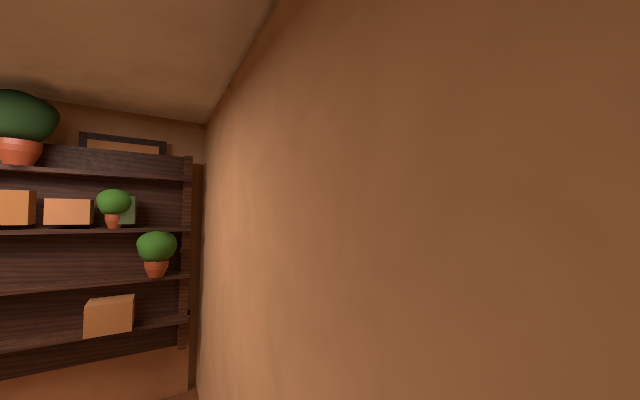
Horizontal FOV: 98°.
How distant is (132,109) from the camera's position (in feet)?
9.415

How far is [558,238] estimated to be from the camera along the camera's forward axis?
334 millimetres

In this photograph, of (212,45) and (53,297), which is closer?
(212,45)

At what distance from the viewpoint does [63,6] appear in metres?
1.337

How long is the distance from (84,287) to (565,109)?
10.802 ft

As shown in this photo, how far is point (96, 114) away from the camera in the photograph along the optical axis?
2833 millimetres

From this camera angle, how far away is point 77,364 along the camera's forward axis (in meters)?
2.599

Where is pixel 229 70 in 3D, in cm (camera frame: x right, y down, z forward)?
(-63.4, -90.7, 194.3)

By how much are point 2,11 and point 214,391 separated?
2.747 m

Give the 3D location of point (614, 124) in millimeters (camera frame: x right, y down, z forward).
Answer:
(314, -80, 295)

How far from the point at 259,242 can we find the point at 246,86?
3.146 feet

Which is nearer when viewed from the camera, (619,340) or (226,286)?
(619,340)

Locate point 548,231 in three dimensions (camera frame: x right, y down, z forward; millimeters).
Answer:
(283, 39, 343)

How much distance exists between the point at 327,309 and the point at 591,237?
0.616m

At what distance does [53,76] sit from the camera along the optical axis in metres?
2.130

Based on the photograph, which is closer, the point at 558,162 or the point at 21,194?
the point at 558,162

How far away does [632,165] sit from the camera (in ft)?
0.929

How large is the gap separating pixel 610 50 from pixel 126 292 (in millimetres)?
3528

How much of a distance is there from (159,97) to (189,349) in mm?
2797

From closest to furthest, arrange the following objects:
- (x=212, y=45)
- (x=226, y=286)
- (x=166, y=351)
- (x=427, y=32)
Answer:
(x=427, y=32) → (x=212, y=45) → (x=226, y=286) → (x=166, y=351)

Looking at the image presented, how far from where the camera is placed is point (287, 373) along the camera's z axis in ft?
3.318

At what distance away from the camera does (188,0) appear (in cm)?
127.1

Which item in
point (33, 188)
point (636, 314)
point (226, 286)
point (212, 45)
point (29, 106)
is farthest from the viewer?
point (33, 188)
